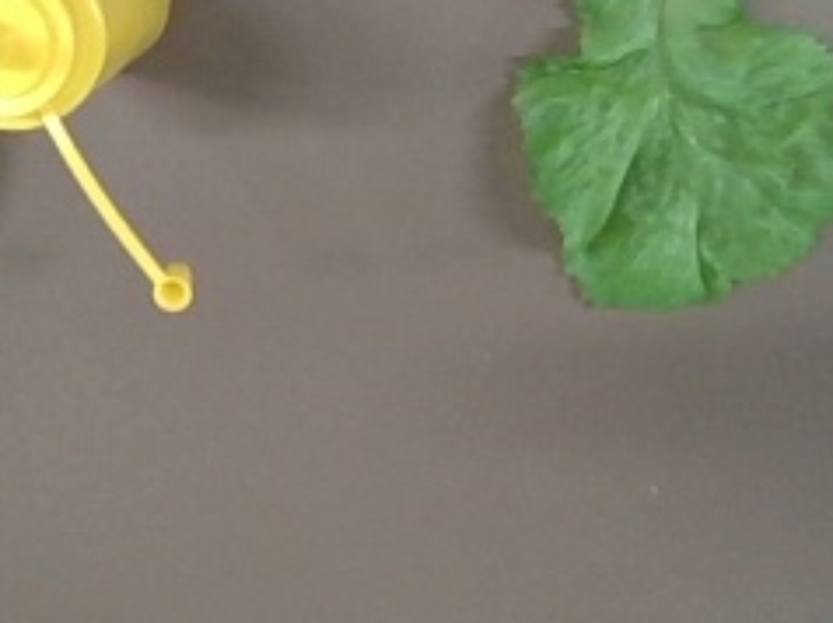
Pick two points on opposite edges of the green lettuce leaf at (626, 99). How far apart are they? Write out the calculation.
Physical span ~ 9.0 cm
Endpoints: (526, 151), (769, 26)
Apparent span = sqrt((769 - 526)**2 + (151 - 26)**2) = 273 px
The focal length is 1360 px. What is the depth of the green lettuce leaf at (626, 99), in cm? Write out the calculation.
Depth = focal length * physical span / apparent span = 1360 * 9.0 / 273 = 44.8 cm
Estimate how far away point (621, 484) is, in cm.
51.1
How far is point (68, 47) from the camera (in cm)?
33.0
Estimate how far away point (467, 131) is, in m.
0.48
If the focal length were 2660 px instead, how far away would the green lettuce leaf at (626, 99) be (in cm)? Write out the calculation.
Depth = focal length * physical span / apparent span = 2660 * 9.0 / 273 = 87.7 cm
